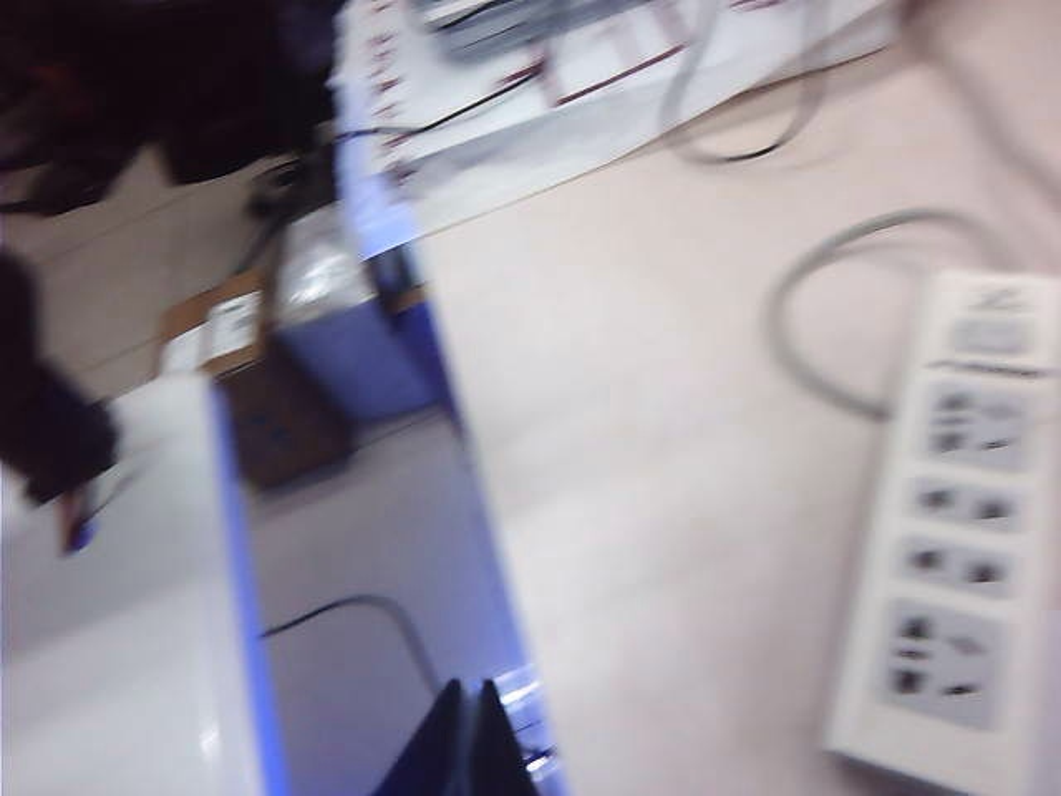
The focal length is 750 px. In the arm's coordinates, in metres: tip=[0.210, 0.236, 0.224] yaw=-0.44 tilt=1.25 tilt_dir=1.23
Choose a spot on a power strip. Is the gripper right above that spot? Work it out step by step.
Power strip: pixel (945, 692)
Spot straight below the gripper: below the picture
Error right in the picture ~ 0.088 m
Error up in the picture ~ 0.048 m
Picture right, in the arm's axes = (cos(yaw), sin(yaw)) = (cos(-0.44), sin(-0.44)) = (0.905, -0.426)
Picture up, in the arm's axes = (-sin(yaw), cos(yaw)) = (0.426, 0.905)
Move = error right * picture right + error up * picture up = 0.088 * (0.905, -0.426) + 0.048 * (0.426, 0.905) = (0.100, 0.006) m
Target = tip + move = (0.210, 0.236) + (0.100, 0.006) = (0.310, 0.242) m
Distance to move = sqrt(0.100**2 + 0.006**2) = 0.100 m
Lined up (within 0.02 m)? 0.100 >= 0.02, so no
